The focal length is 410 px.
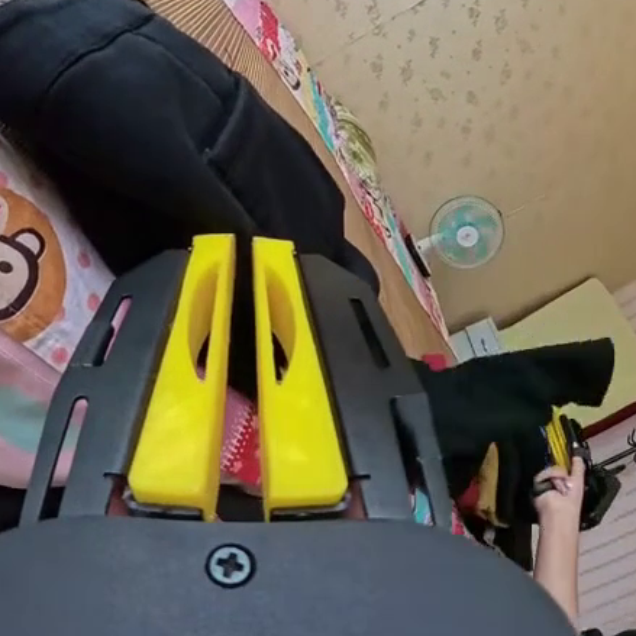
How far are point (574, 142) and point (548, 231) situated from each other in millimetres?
593

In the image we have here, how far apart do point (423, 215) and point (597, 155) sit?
113.1 cm

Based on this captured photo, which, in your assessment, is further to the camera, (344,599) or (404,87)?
(404,87)

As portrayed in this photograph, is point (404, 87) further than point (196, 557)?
Yes

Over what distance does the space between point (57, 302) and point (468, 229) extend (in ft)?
6.661

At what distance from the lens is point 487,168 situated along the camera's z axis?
201.6 cm

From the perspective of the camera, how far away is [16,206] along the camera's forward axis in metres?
0.168

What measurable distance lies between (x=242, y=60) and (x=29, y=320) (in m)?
0.750

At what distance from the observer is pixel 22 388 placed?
0.179 meters

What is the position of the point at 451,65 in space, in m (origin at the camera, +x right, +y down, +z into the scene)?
(0.658, -1.118, 1.606)

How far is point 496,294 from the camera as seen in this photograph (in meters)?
2.717

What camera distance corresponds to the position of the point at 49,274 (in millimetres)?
182

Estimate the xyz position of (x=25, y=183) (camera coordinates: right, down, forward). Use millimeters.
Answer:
(-158, -69, 175)

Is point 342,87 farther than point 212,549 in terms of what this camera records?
Yes

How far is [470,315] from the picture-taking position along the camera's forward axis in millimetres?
2842

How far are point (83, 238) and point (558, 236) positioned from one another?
9.174 feet

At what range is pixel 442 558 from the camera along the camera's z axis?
5.7 cm

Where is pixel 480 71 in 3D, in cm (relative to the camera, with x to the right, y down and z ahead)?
(81.0, -110.7, 162.7)

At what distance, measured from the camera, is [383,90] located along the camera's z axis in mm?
1683

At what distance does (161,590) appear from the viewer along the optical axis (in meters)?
0.048

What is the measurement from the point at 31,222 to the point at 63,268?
0.031m
